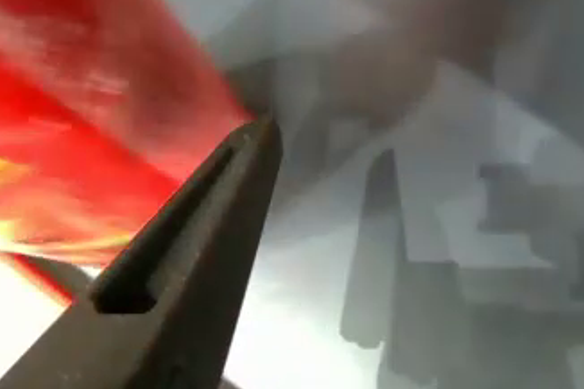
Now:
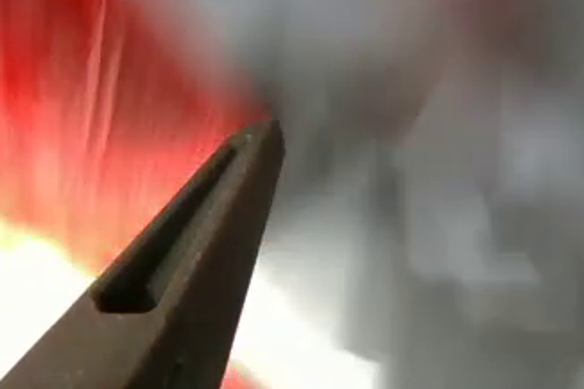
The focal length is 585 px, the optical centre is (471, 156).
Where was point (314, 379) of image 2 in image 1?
[312, 365]
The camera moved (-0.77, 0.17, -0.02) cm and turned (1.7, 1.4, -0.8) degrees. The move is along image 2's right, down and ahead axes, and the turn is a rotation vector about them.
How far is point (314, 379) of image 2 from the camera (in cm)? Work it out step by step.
Same point in image 1: (312, 365)
Lens distortion: small
Without the rotation = (312, 365) rotated by (-1.7, -1.4, 0.8) degrees = (292, 384)
Disparity in x = 292 - 314 = -22 px
Pixels from centre = 292 - 471 = -179 px
Depth = (focal length * move right - pixels from centre * move ahead) / disparity = (585 * (-0.77) - (-179) * (-0.02)) / (-22) = (-450.45 - 3.58) / (-22) = -454.03 / (-22) = 20.6 cm
